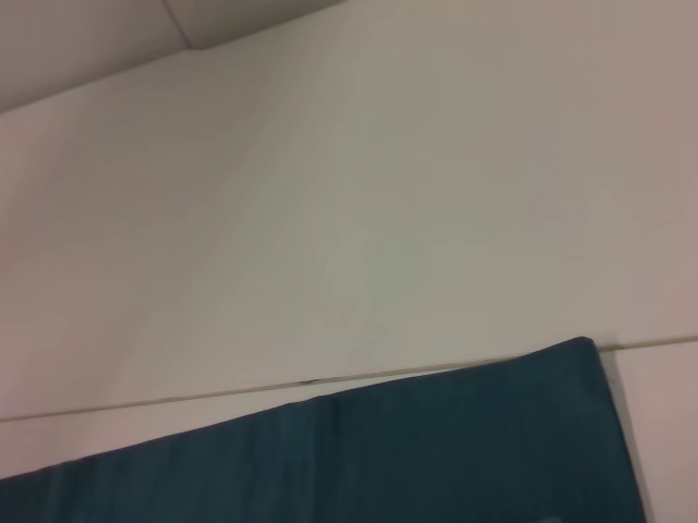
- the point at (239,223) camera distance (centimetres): 58.8
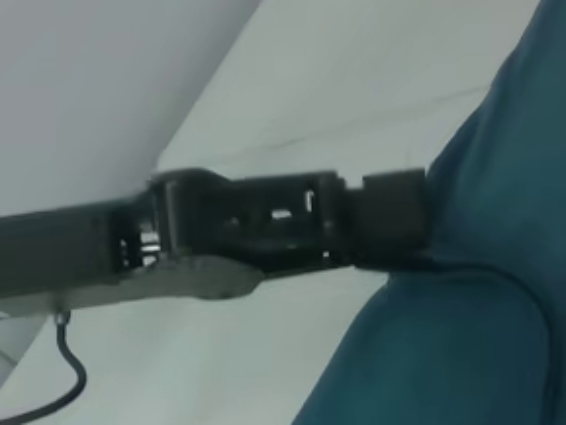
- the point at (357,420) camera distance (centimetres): 49.6
